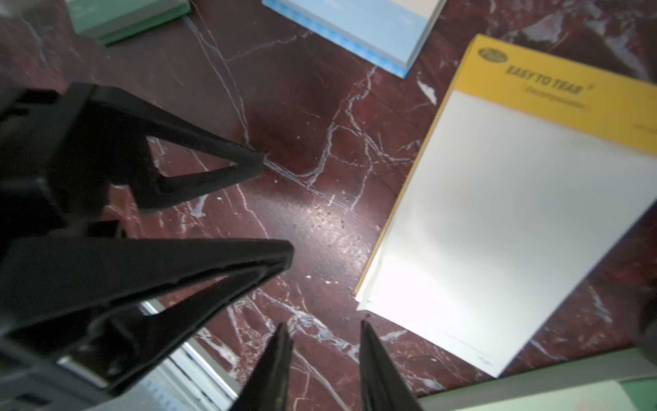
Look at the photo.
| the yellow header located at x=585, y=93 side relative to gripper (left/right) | Right |
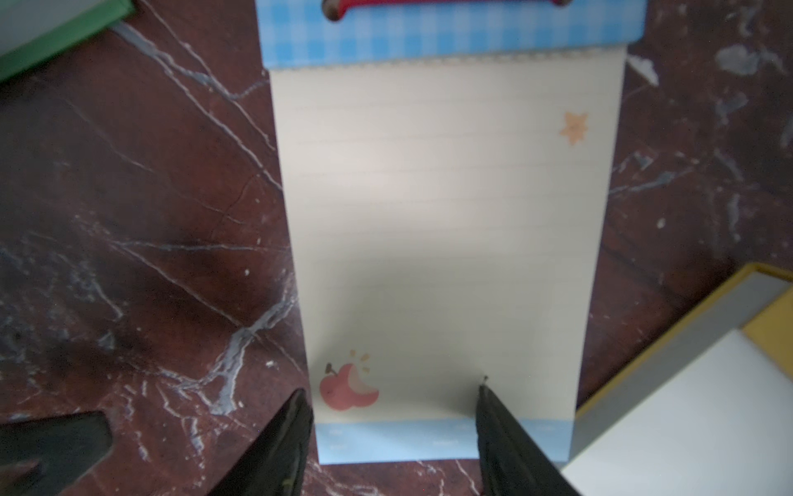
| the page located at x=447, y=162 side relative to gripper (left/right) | Right |
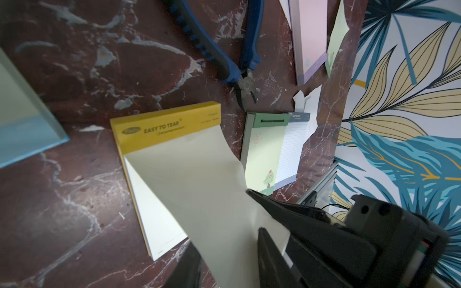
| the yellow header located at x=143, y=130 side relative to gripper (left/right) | Left |
